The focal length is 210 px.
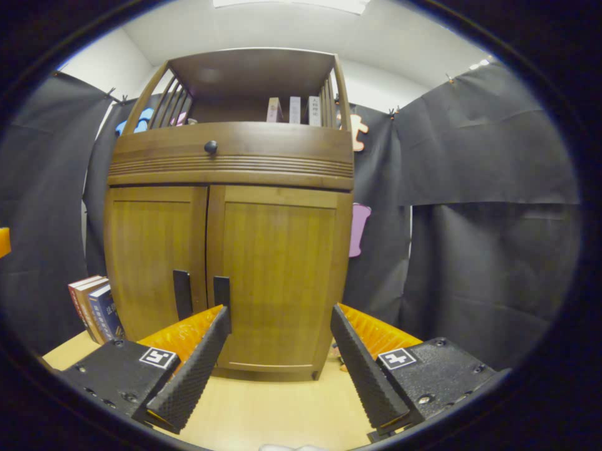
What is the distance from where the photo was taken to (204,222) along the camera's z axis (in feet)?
1.141

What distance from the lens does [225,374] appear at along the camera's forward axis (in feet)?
1.380

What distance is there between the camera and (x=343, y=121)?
0.410 meters

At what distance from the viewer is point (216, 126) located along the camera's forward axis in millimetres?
340

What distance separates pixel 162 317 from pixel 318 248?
41.1 cm

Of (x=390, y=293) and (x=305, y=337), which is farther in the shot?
(x=390, y=293)

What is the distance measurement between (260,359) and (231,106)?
1031mm

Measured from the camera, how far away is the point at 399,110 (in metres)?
1.013

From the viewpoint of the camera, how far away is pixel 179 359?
6.0 centimetres

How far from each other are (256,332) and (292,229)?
26.7cm

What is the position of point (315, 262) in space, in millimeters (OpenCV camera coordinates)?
(29, 80, 378)

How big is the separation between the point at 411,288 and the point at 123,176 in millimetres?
1288

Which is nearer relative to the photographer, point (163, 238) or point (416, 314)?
point (163, 238)

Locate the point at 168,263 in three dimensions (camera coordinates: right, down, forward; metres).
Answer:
(-0.269, 0.088, 0.339)

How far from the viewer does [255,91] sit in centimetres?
65.7

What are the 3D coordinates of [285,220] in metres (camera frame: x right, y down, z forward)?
(-0.029, -0.010, 0.367)

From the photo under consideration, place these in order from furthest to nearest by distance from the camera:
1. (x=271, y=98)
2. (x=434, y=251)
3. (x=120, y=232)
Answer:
(x=434, y=251) → (x=271, y=98) → (x=120, y=232)

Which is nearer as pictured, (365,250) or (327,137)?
(327,137)

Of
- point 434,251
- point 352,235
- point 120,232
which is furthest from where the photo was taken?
point 352,235

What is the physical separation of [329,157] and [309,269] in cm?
25.4

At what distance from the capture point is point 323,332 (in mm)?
389

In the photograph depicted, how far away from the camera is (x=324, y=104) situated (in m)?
0.591

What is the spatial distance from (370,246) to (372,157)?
562 millimetres
